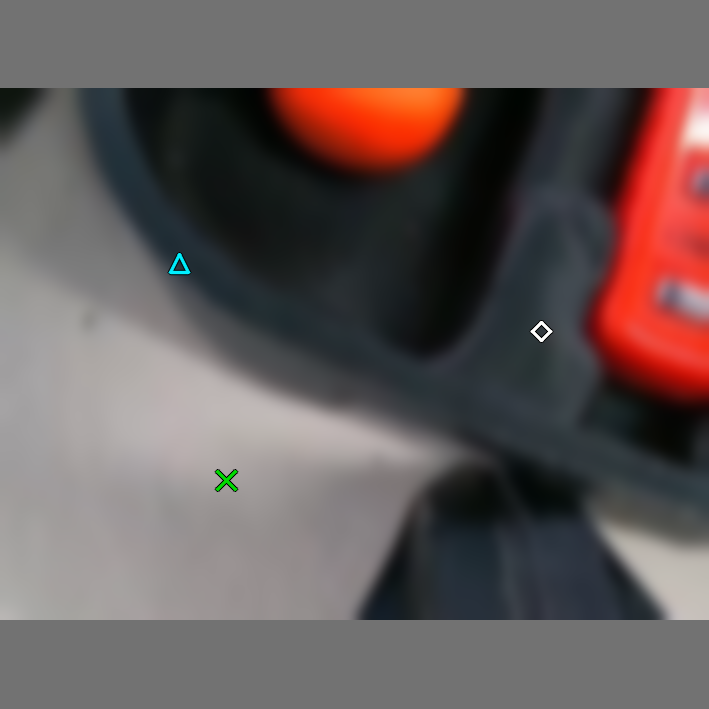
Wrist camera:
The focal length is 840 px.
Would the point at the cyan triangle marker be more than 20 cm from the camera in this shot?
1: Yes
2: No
2
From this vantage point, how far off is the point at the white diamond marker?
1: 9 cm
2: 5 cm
1
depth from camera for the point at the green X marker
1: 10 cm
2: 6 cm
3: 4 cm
1
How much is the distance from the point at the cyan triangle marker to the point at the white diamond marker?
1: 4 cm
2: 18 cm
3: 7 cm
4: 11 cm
1
